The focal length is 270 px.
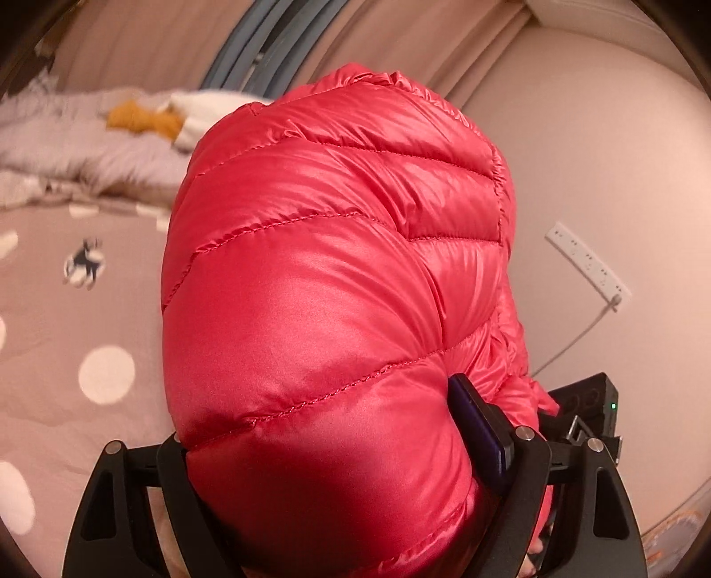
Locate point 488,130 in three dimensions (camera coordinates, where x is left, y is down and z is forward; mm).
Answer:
(-675, -890, 1055)

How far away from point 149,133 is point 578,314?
1340mm

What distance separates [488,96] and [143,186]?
5.284ft

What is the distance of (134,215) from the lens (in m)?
0.351

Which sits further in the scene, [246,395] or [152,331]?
[152,331]

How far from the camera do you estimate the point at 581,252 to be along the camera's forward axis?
2.329 ft

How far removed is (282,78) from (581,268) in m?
1.392

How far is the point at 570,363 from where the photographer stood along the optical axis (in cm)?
69.6

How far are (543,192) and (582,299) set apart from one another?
455 mm

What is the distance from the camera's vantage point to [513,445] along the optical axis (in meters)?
0.068

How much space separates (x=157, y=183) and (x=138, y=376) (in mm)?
358

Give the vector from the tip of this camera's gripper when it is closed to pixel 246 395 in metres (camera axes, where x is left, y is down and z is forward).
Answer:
(0.026, -0.013, -0.070)

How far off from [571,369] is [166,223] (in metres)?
1.153

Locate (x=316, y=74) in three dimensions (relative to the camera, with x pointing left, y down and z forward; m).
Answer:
(0.166, -1.027, 0.886)

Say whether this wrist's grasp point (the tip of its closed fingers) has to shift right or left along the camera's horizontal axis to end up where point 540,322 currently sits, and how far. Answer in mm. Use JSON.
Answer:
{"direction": "right", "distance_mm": 663}

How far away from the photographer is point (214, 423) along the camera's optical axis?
60 millimetres

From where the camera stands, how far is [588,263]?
686 millimetres

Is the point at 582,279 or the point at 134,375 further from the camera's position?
the point at 582,279

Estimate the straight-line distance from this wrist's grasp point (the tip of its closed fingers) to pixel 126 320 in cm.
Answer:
29.5

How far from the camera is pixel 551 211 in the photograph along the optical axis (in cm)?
80.7

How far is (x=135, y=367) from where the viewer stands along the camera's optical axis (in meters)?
0.219

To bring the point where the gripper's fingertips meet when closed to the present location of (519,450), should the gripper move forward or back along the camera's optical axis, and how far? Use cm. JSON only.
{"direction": "back", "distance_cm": 6.5}

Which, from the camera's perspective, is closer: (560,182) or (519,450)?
(519,450)

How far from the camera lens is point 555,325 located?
766mm

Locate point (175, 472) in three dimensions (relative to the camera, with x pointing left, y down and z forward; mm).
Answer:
(51, 47, 56)

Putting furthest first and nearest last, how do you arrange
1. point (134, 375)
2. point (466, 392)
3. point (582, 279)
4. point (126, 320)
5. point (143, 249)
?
point (582, 279) → point (143, 249) → point (126, 320) → point (134, 375) → point (466, 392)

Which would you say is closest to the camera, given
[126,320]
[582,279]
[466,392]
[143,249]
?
[466,392]
